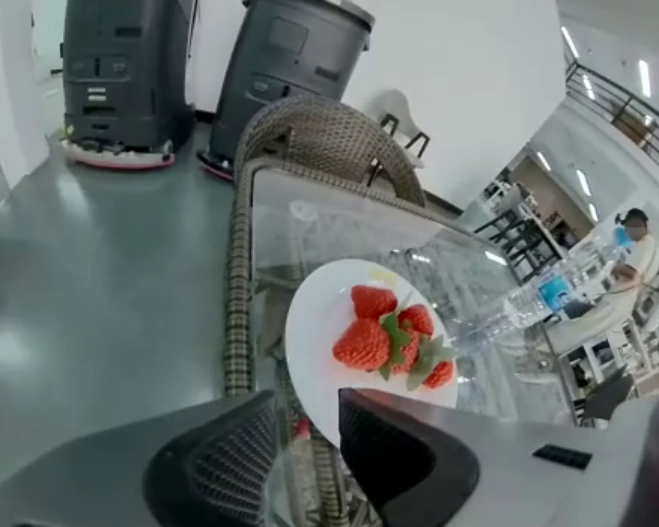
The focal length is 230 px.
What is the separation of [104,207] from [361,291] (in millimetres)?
1170

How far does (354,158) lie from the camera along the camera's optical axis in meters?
0.645

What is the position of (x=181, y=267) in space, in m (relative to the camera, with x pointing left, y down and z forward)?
(0.557, 0.007, 0.753)

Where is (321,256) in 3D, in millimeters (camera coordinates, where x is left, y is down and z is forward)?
(7, -6, 200)

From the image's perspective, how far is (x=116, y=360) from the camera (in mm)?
477

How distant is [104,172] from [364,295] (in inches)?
55.41

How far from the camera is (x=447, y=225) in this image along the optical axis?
1.347 ft

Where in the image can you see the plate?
(334, 325)

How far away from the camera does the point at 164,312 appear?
634 mm

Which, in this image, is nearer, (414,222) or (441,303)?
(441,303)

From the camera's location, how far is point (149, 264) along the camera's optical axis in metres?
0.697

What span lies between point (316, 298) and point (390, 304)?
2.73 inches

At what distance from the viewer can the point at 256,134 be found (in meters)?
0.410

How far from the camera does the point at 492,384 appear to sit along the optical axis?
0.225m

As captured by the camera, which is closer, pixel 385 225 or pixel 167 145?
pixel 385 225

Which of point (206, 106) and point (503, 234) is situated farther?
point (503, 234)

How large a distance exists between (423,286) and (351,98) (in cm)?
183.8

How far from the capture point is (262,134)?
42.8 centimetres
